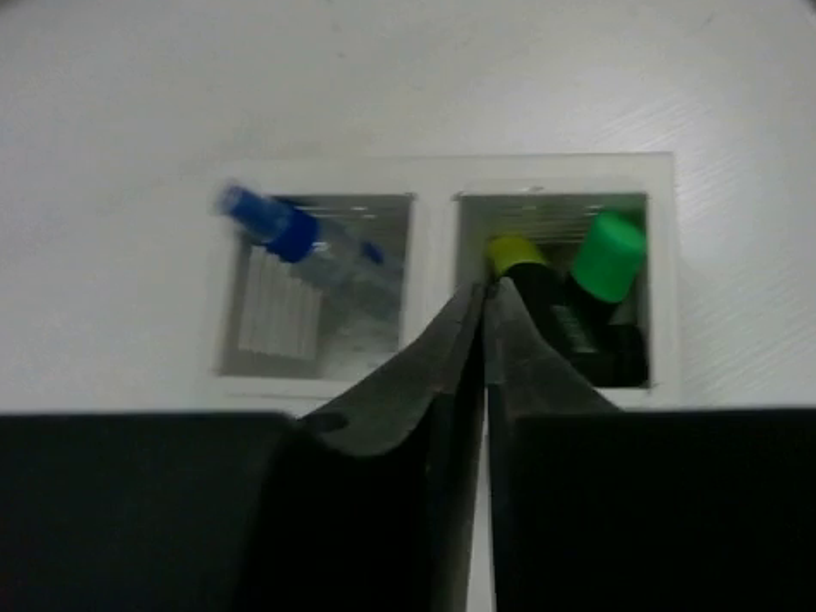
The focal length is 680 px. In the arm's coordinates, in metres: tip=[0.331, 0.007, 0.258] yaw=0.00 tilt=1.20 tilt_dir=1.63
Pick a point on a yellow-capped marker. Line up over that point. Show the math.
Yellow-capped marker: at (512, 253)
Where the gripper would land: (571, 376)
Error right in the picture ~ -0.015 m
Error up in the picture ~ 0.043 m
Picture right, in the arm's axes = (cos(yaw), sin(yaw)) = (cos(0.00), sin(0.00)) = (1.000, 0.000)
Picture up, in the arm's axes = (-sin(yaw), cos(yaw)) = (0.000, 1.000)
Move = error right * picture right + error up * picture up = -0.015 * (1.000, 0.000) + 0.043 * (0.000, 1.000) = (-0.015, 0.043) m
Goal = tip + move = (0.331, 0.007) + (-0.015, 0.043) = (0.316, 0.050) m
Distance to move = sqrt((-0.015)**2 + 0.043**2) = 0.046 m
Lined up before the move (within 0.02 m)? 0.046 >= 0.02, so no
